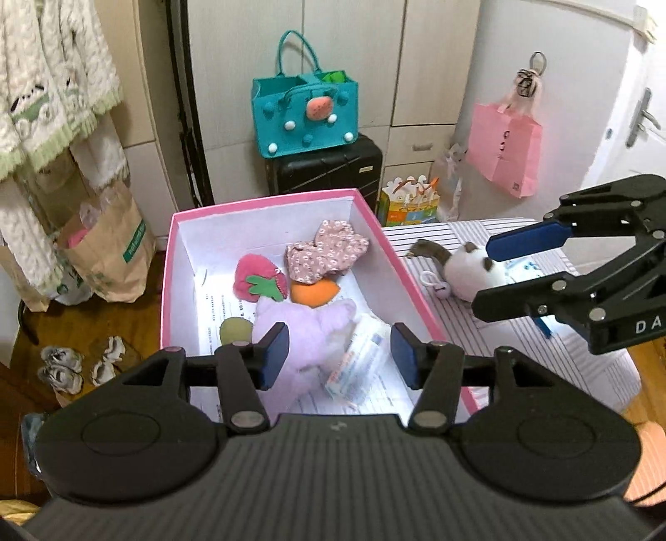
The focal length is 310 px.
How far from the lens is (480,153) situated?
102.0 centimetres

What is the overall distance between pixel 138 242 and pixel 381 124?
0.98 meters

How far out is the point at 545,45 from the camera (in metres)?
0.65

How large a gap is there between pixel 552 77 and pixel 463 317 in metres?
0.89

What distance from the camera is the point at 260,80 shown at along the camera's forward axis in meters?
0.77

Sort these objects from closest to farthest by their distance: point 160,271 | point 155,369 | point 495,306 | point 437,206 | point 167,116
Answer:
point 155,369
point 495,306
point 167,116
point 160,271
point 437,206

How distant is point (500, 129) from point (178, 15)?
3.542ft

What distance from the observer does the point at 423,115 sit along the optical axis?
3.678 feet

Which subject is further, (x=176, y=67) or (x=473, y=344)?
(x=176, y=67)

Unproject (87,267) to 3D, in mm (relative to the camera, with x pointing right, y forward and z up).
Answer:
(-760, 727, -33)

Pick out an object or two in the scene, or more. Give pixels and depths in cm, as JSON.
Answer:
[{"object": "pink paper bag", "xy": [505, 148], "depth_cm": 90.5}, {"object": "purple plush", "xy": [308, 328], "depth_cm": 25.9}, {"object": "pink box", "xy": [376, 227], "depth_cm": 30.2}, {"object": "black suitcase", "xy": [328, 168], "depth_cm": 88.7}, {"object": "teal felt bag", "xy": [306, 112], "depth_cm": 77.0}, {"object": "tissue pack", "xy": [359, 354], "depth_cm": 26.6}]

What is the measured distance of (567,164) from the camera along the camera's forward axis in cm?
72.8

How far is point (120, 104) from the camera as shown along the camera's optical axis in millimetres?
764

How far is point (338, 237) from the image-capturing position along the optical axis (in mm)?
330

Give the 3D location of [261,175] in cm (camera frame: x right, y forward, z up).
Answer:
(-26.7, 107.1, 29.2)

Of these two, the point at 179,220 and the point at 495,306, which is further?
the point at 179,220

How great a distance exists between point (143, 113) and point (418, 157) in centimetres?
111.1

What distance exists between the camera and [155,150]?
37.05 inches
